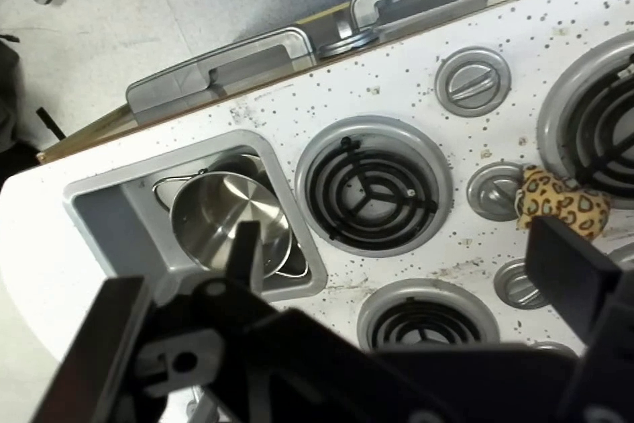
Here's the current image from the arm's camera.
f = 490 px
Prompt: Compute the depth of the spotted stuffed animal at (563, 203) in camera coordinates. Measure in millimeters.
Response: approximately 358 mm

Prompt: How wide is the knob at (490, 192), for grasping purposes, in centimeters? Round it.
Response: approximately 4 cm

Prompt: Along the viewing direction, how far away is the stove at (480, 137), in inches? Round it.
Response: approximately 15 in

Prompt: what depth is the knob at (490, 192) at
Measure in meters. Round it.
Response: approximately 0.39 m

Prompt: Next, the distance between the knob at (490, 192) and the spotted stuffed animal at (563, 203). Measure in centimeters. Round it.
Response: approximately 5 cm

